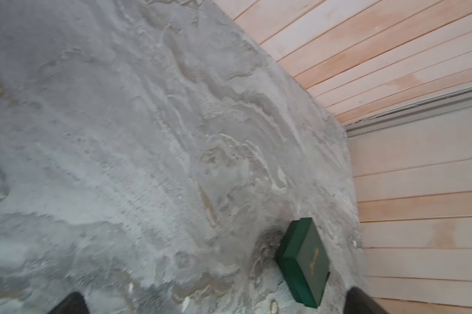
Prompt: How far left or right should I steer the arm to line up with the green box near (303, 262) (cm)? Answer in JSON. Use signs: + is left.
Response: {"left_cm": -11.9}

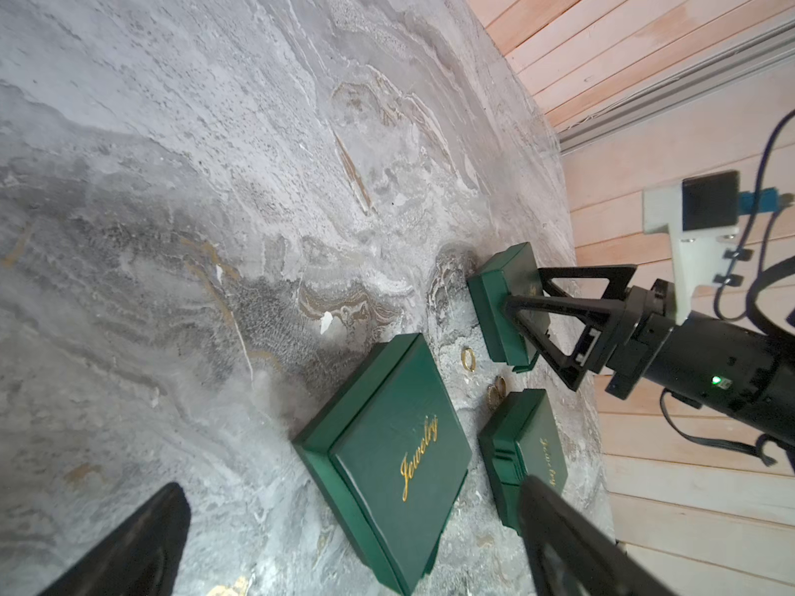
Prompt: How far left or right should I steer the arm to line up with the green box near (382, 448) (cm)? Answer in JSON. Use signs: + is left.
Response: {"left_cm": -1.4}

